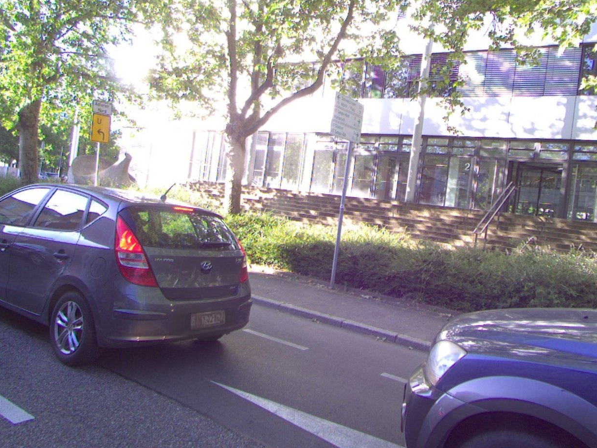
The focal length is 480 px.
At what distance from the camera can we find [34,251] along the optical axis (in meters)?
4.60

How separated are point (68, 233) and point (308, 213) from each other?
1438 centimetres

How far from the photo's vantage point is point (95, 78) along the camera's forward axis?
18.9 meters

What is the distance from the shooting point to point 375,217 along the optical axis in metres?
17.3

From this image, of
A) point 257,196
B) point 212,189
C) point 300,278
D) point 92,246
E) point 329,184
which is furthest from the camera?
point 329,184

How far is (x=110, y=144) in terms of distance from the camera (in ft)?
45.0

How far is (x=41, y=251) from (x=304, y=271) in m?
6.06

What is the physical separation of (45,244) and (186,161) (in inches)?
1085

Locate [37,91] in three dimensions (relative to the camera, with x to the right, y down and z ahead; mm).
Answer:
(-8190, -4030, 15744)

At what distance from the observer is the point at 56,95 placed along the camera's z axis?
71.9 ft

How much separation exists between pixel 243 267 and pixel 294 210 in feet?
46.0

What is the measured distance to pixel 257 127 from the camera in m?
12.0

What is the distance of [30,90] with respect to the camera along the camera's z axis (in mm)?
17595

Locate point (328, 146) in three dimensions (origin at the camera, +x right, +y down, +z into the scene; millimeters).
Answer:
(1681, -4135, 26418)

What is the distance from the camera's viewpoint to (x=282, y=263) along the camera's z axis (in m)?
10.4

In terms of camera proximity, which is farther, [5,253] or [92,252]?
[5,253]

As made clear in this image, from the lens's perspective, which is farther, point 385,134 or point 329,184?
point 329,184

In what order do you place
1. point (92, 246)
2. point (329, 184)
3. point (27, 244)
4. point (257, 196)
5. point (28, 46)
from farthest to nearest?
point (329, 184) → point (257, 196) → point (28, 46) → point (27, 244) → point (92, 246)

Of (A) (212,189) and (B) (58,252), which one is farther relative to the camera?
(A) (212,189)

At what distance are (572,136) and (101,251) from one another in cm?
1921

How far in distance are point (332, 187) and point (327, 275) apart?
51.6 feet

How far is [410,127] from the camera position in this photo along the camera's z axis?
73.1ft

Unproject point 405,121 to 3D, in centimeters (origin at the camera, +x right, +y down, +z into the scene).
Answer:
(512, -471, 2248)
